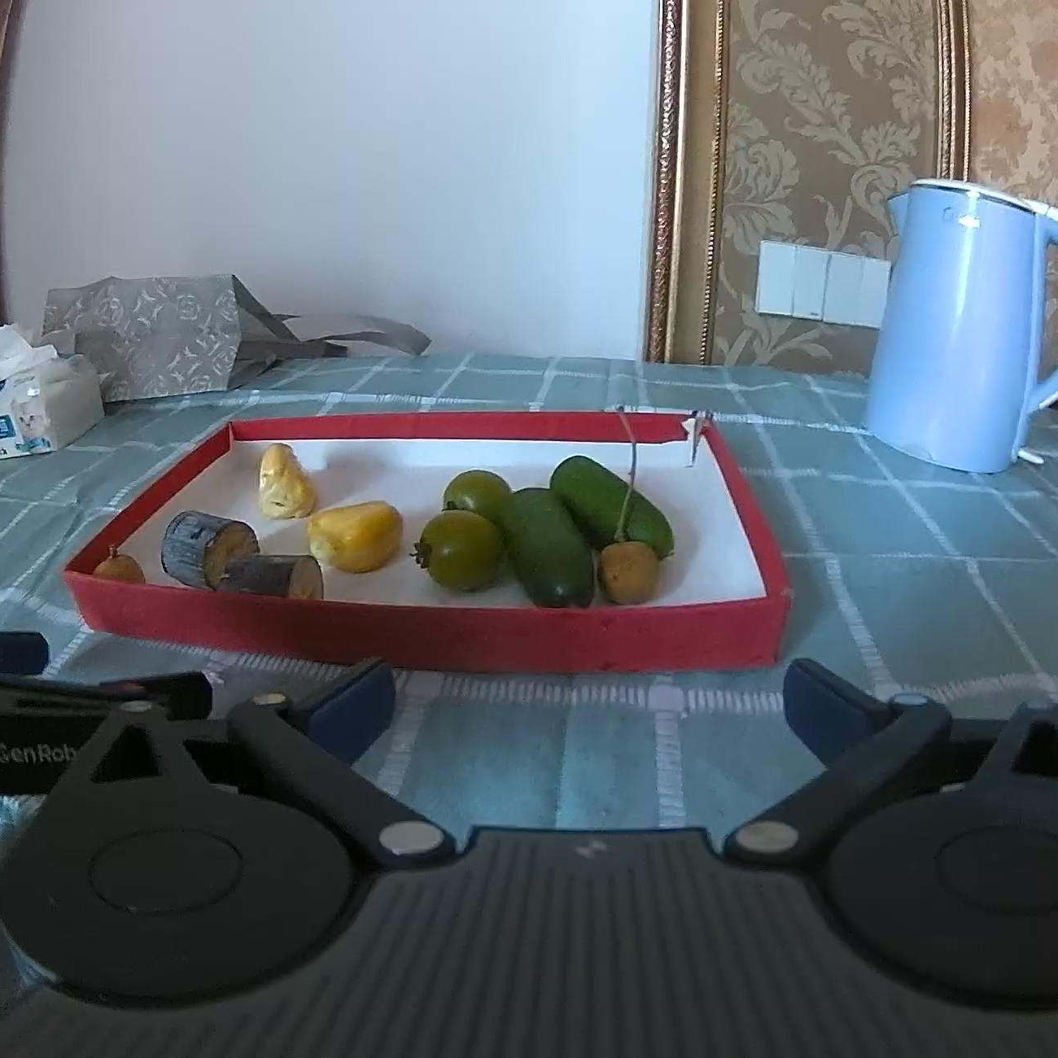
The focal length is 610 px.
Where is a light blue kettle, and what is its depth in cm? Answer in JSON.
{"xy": [957, 391], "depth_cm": 41.4}
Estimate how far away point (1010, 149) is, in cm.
59.5
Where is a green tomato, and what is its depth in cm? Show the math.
Position in the image: (460, 548)
Endpoints: (423, 530), (497, 570)
Size in pixels = √((497 - 423)² + (570 - 530)²) = 84 px
True size ≈ 3.6 cm
Depth = focal length × true size / size in pixels = 610 × 3.6 / 84 = 26.1 cm
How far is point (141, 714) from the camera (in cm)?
7.1
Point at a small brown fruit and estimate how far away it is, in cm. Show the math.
Position in the image: (627, 567)
Endpoints: (599, 572), (658, 572)
Size in pixels = 658 - 599 = 59 px
True size ≈ 2.5 cm
Depth = focal length × true size / size in pixels = 610 × 2.5 / 59 = 25.8 cm
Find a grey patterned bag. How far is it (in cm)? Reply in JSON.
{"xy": [166, 336], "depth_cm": 49.1}
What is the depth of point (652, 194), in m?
0.627
